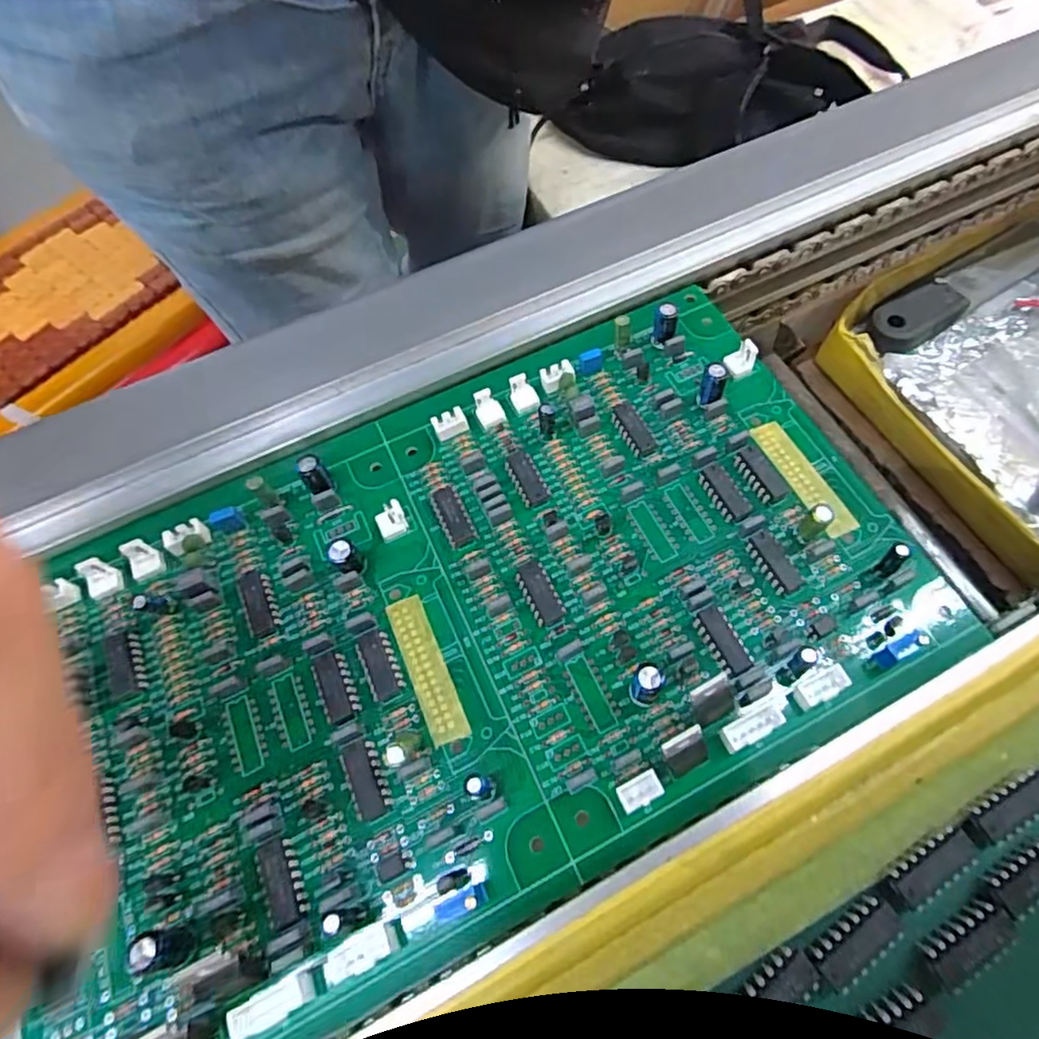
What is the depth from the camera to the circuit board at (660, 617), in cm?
18.4
